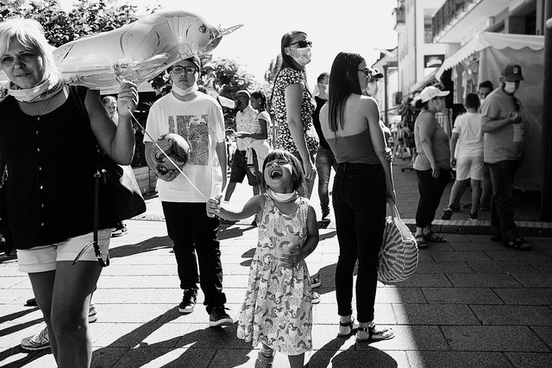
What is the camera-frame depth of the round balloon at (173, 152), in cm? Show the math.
Opposite edges: (165, 133), (165, 173)
Actual span across the line of sight: about 23.2 cm
Span in the image = 173 - 133 = 40 px
Focal length: about 540 px
Depth = focal length * actual span / span in the image = 540 * 23.2 / 40 = 313.2 cm
